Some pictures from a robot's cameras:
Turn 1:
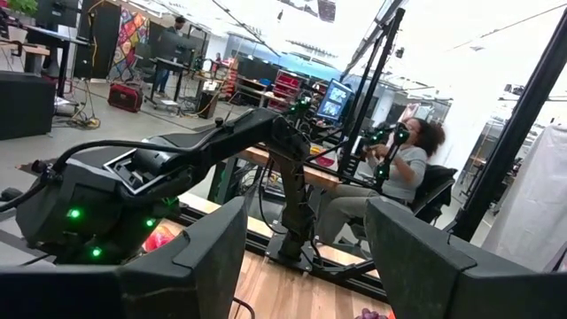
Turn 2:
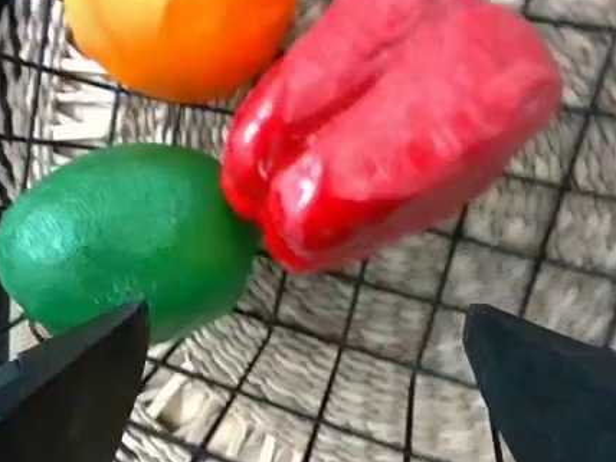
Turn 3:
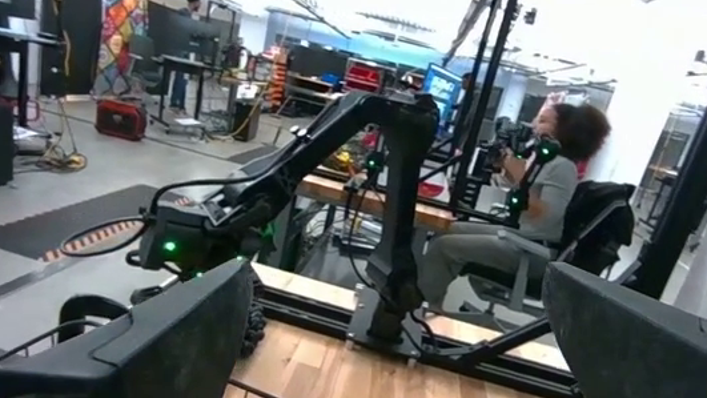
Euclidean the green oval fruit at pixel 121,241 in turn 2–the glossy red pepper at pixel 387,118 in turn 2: 0.08 m
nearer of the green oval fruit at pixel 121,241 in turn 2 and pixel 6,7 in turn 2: The green oval fruit at pixel 121,241 in turn 2
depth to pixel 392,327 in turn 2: 0.18 m
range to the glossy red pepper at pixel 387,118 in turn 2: 0.11 m
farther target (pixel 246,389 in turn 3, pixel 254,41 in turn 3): Pixel 254,41 in turn 3
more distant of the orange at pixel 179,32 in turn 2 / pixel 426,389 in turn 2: Pixel 426,389 in turn 2
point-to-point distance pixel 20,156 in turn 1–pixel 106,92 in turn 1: 2.98 m
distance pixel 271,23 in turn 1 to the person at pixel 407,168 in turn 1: 4.02 m
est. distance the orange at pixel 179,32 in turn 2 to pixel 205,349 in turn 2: 0.12 m
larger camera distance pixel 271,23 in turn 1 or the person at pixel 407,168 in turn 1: Pixel 271,23 in turn 1
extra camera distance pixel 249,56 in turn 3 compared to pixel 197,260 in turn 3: 4.68 m
